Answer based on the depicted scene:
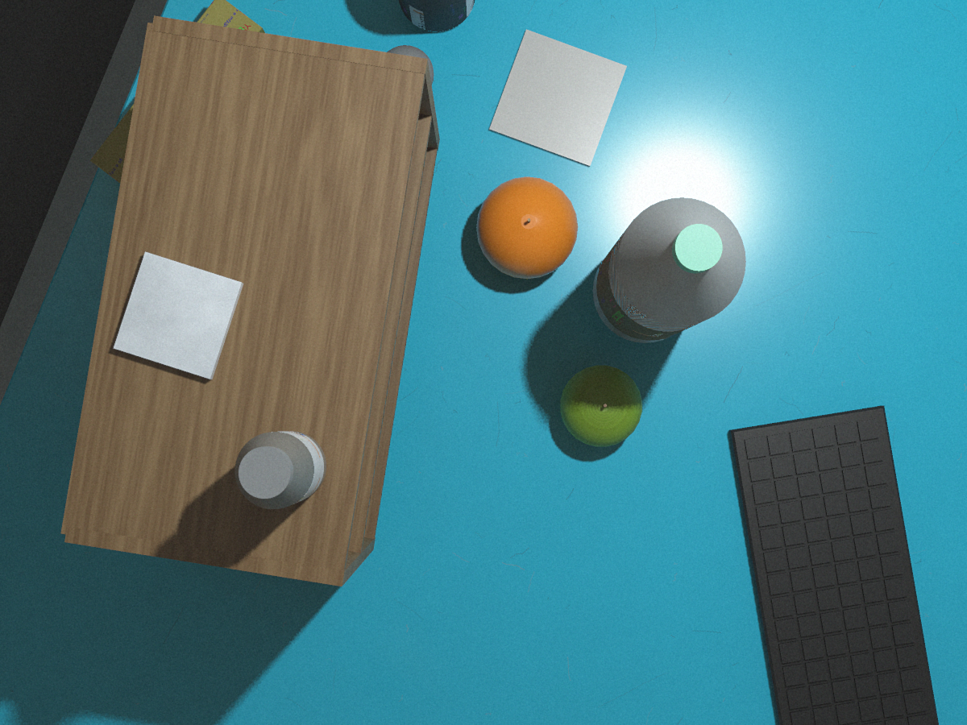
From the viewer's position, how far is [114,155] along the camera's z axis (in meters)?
1.206

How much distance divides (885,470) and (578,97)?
0.404 m

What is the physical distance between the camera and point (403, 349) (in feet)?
4.032

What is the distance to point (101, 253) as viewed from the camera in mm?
1242

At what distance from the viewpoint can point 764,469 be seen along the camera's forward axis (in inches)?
47.95

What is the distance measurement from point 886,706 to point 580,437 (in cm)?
33.8

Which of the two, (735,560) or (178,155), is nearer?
(178,155)

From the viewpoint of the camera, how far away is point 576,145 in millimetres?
1242

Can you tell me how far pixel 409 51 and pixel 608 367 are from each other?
307 millimetres

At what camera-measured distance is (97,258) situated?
1.242m

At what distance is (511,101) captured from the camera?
4.081 feet

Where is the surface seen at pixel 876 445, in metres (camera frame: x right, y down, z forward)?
(0.326, 0.069, 1.219)

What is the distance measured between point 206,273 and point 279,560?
0.193 metres

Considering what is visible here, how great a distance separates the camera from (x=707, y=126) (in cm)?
124.7

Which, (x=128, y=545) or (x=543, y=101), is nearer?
(x=128, y=545)

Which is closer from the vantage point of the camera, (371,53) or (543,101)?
(371,53)

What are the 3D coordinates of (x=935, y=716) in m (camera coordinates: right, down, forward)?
(0.373, 0.293, 1.213)
